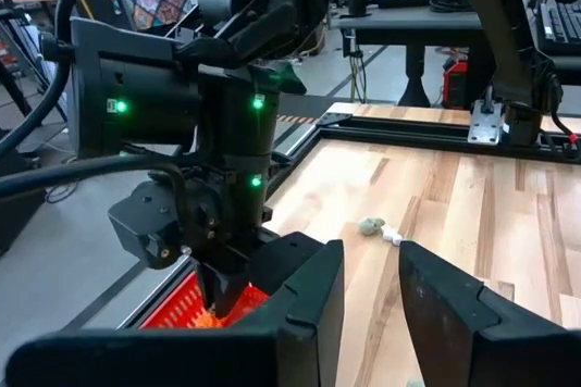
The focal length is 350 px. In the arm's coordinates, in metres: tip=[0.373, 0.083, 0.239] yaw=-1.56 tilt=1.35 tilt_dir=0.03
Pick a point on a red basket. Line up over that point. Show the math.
Red basket: pixel (181, 310)
Where the gripper would land: below the picture
Gap right in the picture ≈ -0.187 m
Gap up in the picture ≈ 0.151 m
Picture right, in the arm's axes = (cos(yaw), sin(yaw)) = (cos(-1.56), sin(-1.56)) = (0.011, -1.000)
Picture up, in the arm's axes = (-sin(yaw), cos(yaw)) = (1.000, 0.011)
Move = gap right * picture right + gap up * picture up = -0.187 * (0.011, -1.000) + 0.151 * (1.000, 0.011) = (0.149, 0.189) m
Target = tip + move = (0.373, 0.083) + (0.149, 0.189) = (0.522, 0.272) m
Distance to move = sqrt(0.149^2 + 0.189^2) = 0.241 m
Lined up to begin with (within 0.02 m)? 0.241 >= 0.02, so no
